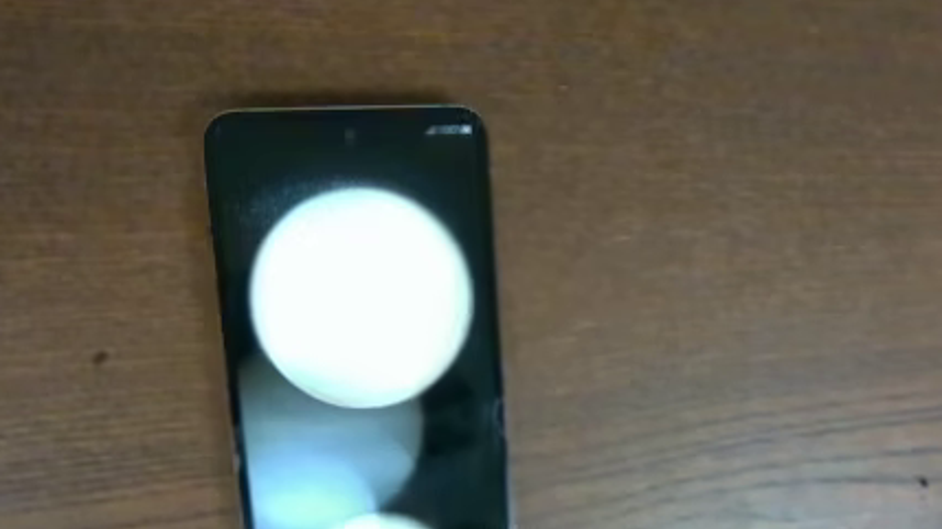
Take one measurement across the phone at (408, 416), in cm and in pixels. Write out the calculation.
Physical size: about 7.0 cm
Edge pixels: (236, 428), (504, 410)
Size in the image = sqrt((504 - 236)^2 + (428 - 410)^2) = 269 px
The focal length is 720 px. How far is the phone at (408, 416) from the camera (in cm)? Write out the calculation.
Depth = focal length * physical size / size in the image = 720 * 7.0 / 269 = 18.7 cm
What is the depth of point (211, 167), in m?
0.172
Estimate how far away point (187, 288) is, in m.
0.180
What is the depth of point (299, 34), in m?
0.181
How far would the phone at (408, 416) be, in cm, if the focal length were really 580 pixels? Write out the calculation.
Depth = focal length * physical size / size in the image = 580 * 7.0 / 269 = 15.1 cm
